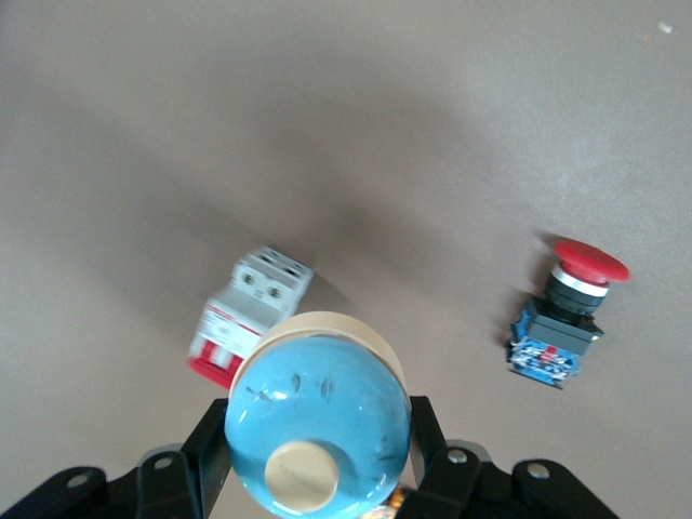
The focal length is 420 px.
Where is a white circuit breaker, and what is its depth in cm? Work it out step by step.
Location: (263, 294)
Endpoints: (200, 373), (289, 257)
Size in the image = sqrt((289 - 200)^2 + (373 - 257)^2) = 146 px
Real size: about 8.7 cm
Distance from the camera = focal length * real size / size in the image = 420 * 8.7 / 146 = 25.0 cm
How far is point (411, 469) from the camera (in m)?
0.307
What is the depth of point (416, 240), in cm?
25.8
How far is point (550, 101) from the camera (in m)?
0.220
